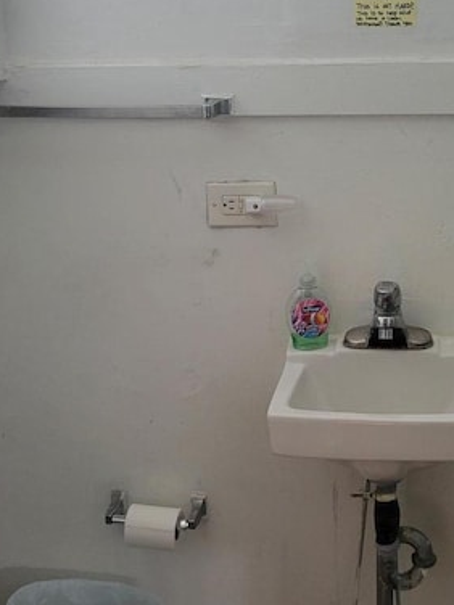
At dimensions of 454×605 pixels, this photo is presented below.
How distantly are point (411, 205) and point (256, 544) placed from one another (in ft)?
2.58

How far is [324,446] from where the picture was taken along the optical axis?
5.24 feet

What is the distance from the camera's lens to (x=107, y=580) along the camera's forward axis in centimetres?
214

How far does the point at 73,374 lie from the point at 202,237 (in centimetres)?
40

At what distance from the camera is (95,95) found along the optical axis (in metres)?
1.87

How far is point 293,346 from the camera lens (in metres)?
1.85

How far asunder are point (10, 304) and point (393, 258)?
781mm

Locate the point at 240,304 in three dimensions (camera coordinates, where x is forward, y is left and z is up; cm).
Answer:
(192, -3, -1)

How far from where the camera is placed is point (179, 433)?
2.02 m

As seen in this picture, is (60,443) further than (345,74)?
Yes

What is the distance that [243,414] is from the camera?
1979mm

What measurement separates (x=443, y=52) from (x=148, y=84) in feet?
1.79

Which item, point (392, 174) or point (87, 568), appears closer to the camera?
point (392, 174)

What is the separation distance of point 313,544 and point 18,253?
84 cm

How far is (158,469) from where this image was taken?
205 cm

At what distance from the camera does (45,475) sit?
2112mm

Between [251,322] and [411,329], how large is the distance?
0.32m

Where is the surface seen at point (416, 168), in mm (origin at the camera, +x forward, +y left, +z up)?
(1789, -351, 249)

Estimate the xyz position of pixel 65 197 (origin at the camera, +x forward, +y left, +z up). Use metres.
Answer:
(1.94, 0.31, 0.20)

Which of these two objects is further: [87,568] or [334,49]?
[87,568]

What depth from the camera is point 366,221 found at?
72.1 inches
